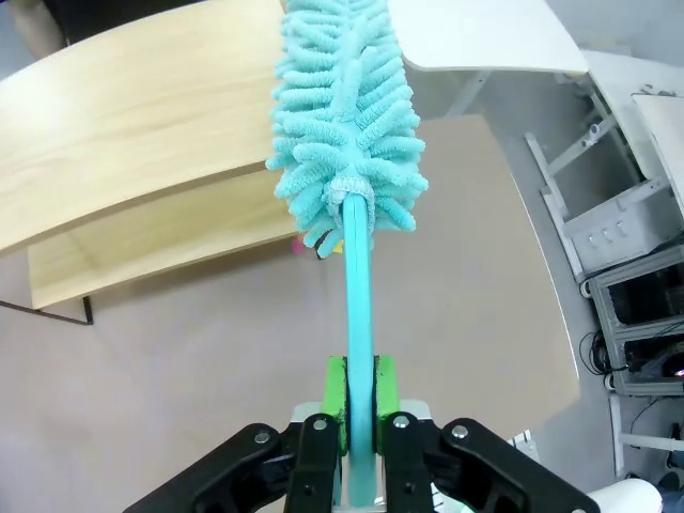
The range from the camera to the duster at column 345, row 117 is 15.4 centimetres.
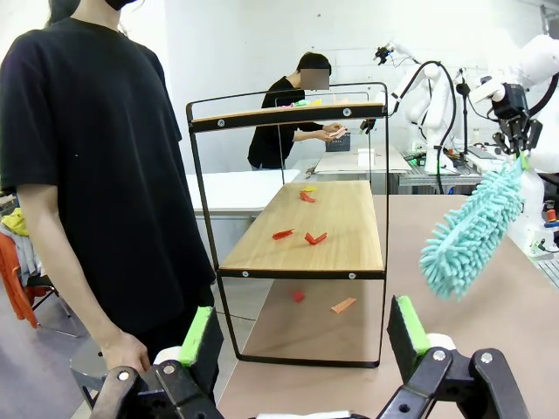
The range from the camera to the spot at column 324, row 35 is 298.4 centimetres.
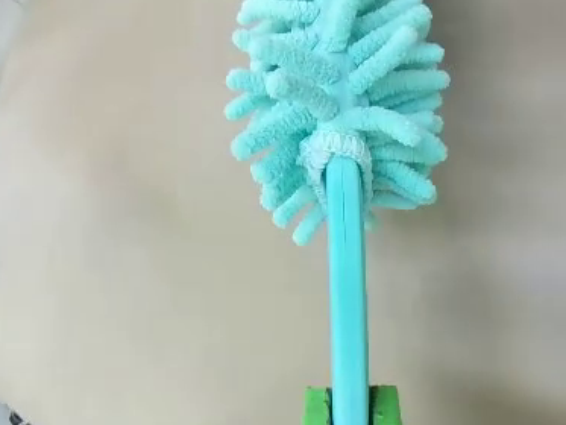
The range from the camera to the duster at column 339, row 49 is 15.6 centimetres.
